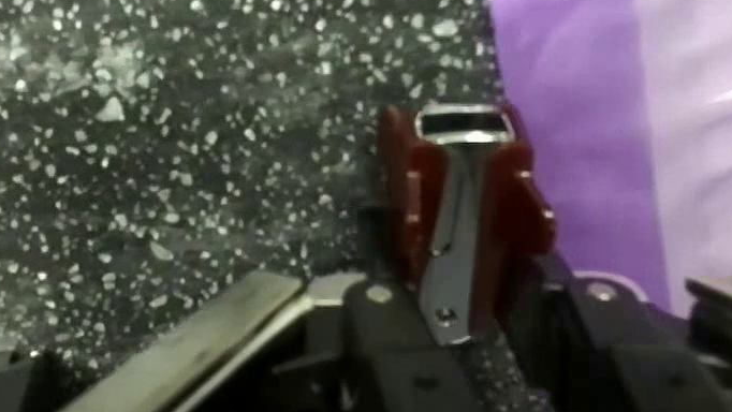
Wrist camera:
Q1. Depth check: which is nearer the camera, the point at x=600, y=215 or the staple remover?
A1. staple remover

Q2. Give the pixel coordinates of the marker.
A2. Not found.

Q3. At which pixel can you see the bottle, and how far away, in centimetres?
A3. Not in this picture.

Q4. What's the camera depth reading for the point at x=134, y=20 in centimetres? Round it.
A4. 16

